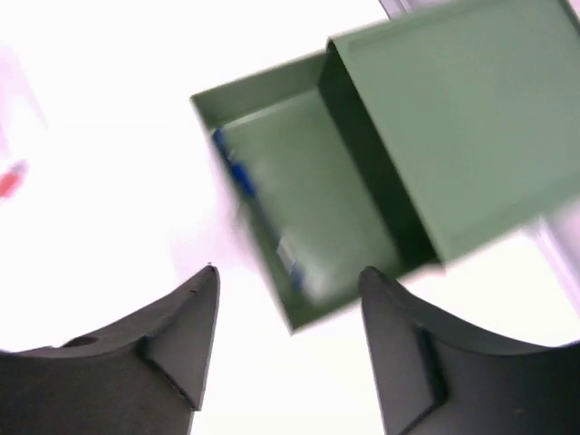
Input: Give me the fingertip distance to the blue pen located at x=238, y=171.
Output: The blue pen located at x=238, y=171 is 0.171 metres away.
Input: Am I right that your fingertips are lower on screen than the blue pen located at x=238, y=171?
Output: Yes.
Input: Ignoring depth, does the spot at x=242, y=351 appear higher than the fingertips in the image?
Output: No.
